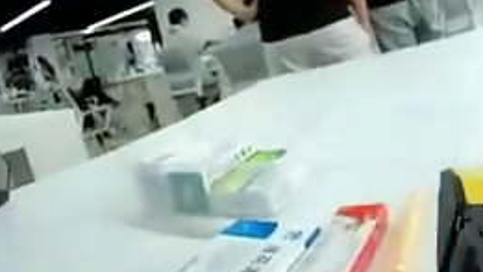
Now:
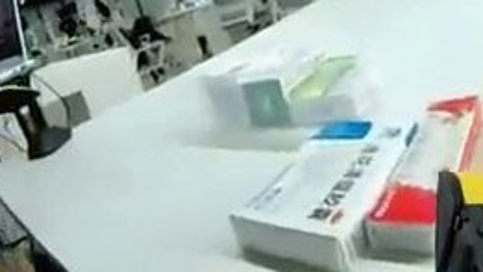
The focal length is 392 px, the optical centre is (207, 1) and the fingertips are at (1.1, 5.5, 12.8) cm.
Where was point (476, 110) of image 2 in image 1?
[380, 216]
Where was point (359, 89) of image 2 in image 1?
[277, 186]
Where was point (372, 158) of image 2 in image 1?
[271, 258]
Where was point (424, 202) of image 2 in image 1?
out of view
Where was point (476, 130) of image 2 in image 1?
[376, 237]
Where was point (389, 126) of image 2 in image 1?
[292, 229]
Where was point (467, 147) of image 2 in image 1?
[362, 254]
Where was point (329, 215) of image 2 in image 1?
out of view
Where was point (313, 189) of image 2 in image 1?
out of view
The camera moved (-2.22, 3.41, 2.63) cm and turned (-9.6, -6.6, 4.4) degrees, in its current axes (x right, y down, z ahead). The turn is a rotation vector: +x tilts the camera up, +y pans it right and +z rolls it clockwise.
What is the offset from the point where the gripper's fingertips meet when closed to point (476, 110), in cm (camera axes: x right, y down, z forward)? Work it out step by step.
Match in image 1: (380, 216)
Lens distortion: too large to triangulate
Estimated depth ≈ 23.0 cm
Right of the camera ≈ 19.7 cm
Down from the camera ≈ 7.9 cm
From the fingertips = (right, down, depth) - fingertips = (19.7, 7.9, 23.0) - (1.1, 5.5, 12.8) = (18.6, 2.4, 10.2) cm
Between the fingers? no
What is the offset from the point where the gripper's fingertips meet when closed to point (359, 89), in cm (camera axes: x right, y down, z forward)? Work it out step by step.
Match in image 1: (277, 186)
Lens distortion: too large to triangulate
Estimated depth ≈ 35.4 cm
Right of the camera ≈ 14.8 cm
Down from the camera ≈ 8.5 cm
From the fingertips = (right, down, depth) - fingertips = (14.8, 8.5, 35.4) - (1.1, 5.5, 12.8) = (13.7, 3.0, 22.6) cm
Between the fingers? no
